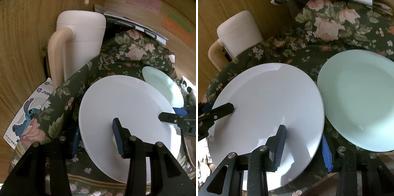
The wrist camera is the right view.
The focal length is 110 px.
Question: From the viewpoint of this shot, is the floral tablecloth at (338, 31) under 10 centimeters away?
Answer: no

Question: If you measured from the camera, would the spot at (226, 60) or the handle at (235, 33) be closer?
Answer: the handle at (235, 33)

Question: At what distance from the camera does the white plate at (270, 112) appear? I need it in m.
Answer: 0.147 meters

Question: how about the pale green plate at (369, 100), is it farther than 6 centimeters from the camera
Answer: yes

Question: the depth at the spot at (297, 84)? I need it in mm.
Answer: 143 millimeters

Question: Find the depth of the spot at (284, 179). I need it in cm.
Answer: 8.2 centimeters

